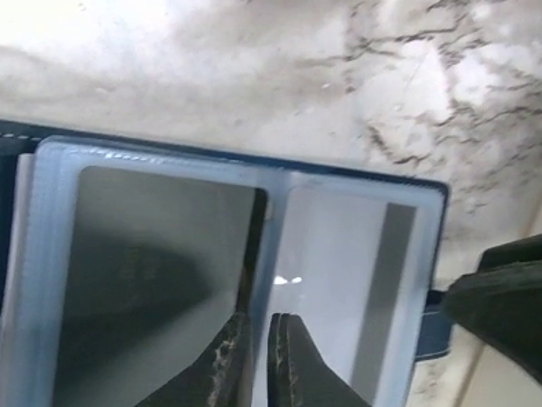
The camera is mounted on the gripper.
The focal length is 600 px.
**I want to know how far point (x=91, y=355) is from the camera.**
The depth is 154 mm.

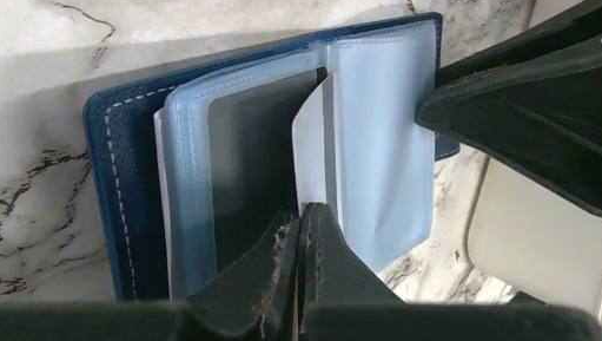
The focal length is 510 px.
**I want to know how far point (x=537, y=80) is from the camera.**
The depth is 168 mm.

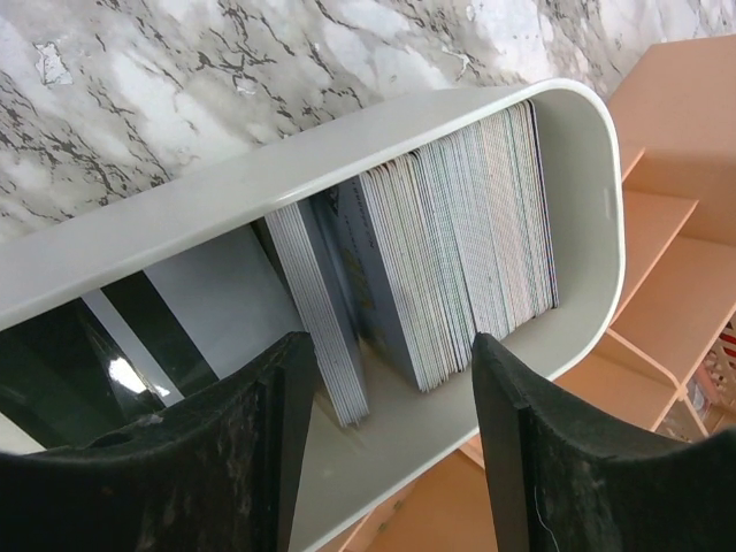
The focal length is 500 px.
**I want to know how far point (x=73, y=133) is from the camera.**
The depth is 159 mm.

